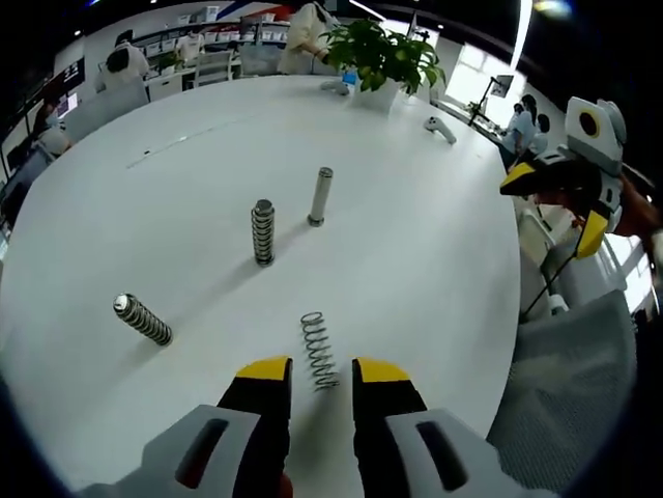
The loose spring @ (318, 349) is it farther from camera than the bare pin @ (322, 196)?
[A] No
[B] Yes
[A] No
